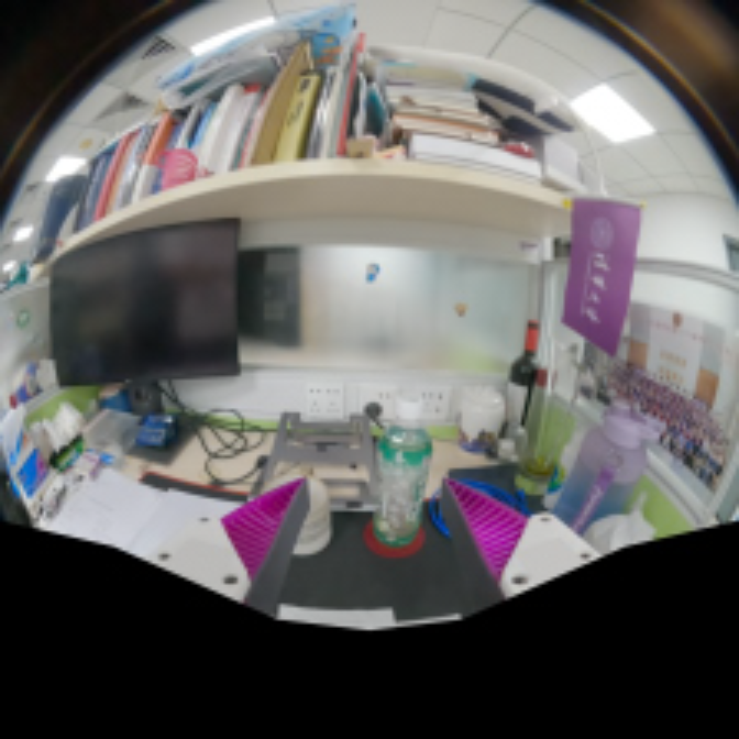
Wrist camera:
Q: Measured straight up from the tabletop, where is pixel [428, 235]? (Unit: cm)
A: 43.3 centimetres
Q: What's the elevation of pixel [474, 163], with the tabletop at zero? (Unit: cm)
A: 50.0 centimetres
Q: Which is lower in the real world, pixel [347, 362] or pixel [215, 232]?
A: Pixel [347, 362]
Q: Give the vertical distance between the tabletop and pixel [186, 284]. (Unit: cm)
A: 34.1 centimetres
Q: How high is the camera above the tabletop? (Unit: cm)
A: 33.5 centimetres
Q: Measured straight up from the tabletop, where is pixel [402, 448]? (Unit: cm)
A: 17.5 centimetres
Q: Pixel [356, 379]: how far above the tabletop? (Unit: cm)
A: 13.2 centimetres
